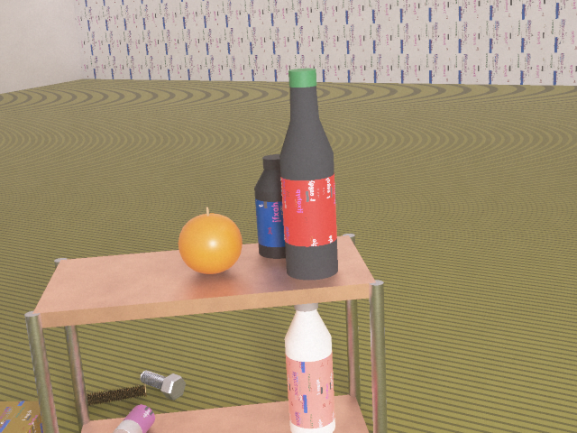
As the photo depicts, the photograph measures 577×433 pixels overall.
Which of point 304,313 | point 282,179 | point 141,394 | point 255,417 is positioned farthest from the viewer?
point 141,394

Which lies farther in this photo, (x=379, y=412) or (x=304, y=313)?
(x=304, y=313)

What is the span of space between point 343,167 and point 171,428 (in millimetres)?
1580

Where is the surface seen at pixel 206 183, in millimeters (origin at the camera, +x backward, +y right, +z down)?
(-2435, -250, -100)

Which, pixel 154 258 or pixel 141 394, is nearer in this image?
pixel 154 258

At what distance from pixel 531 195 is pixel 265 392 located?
1.192 m

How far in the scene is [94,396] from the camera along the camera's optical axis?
1146 mm

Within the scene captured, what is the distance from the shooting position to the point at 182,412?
43.11 inches

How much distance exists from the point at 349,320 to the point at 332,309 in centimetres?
37.3

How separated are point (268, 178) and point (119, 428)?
365 mm

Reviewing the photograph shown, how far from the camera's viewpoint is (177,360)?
1.289 m

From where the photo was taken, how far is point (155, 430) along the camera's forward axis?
105.4 centimetres

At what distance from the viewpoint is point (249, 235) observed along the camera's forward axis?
1.904m

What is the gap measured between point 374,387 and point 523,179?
1.491m

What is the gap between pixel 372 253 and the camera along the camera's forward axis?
1730mm

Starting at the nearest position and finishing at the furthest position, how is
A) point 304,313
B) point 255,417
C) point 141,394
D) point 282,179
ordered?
point 282,179 < point 304,313 < point 255,417 < point 141,394

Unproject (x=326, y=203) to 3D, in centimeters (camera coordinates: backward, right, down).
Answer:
(-88.5, 4.2, -1.4)

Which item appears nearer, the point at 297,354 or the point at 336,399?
the point at 297,354

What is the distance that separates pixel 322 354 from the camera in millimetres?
986

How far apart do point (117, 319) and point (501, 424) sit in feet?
1.726

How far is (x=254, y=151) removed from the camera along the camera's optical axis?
2.866 metres

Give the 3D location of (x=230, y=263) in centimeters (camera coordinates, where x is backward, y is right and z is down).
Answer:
(-92.4, -6.7, 5.5)

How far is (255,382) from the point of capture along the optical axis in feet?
3.941
